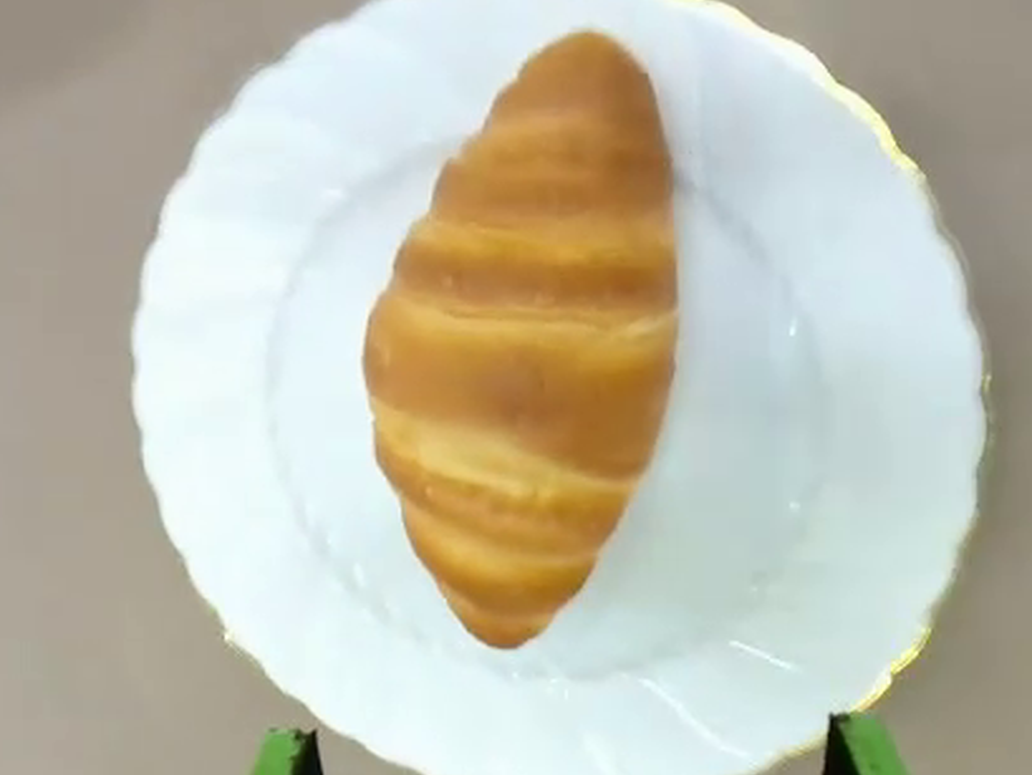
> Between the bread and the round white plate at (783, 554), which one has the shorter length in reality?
the bread
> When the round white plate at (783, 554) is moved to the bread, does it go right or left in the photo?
left
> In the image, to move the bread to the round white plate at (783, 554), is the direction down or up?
down
